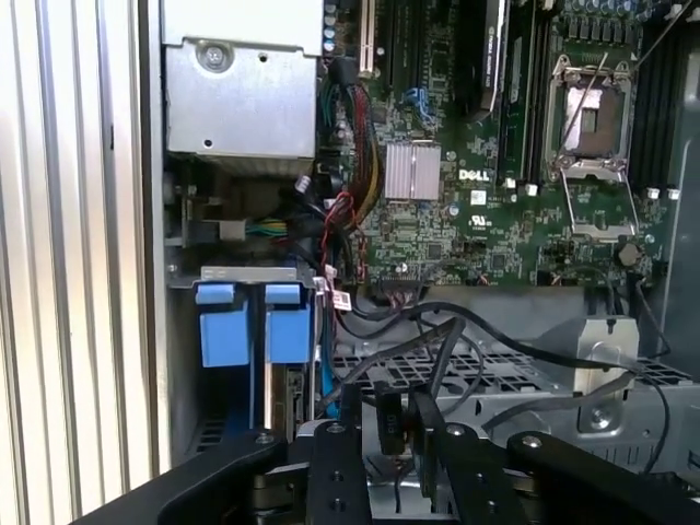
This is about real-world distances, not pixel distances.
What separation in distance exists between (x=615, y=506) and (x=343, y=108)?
0.952ft

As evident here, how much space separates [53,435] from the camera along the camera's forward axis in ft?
1.10

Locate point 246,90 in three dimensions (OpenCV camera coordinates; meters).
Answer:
(-0.044, -0.076, 0.183)

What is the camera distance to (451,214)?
0.35 m

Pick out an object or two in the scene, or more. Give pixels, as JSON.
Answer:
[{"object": "black wire connector", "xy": [391, 418]}]

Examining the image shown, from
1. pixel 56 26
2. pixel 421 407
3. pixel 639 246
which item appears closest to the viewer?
pixel 421 407

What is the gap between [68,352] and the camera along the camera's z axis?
33.2 centimetres

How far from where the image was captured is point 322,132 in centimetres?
31.9

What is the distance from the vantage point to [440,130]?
0.35 meters

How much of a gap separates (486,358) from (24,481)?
0.38 meters

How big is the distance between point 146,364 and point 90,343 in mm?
44

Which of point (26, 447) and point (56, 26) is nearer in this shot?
point (56, 26)

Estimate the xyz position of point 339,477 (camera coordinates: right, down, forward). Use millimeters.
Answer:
(-2, 45, 94)

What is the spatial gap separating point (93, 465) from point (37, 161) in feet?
0.79

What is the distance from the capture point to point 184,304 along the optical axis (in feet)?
0.73

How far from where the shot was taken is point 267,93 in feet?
0.61

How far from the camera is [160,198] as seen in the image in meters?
0.18
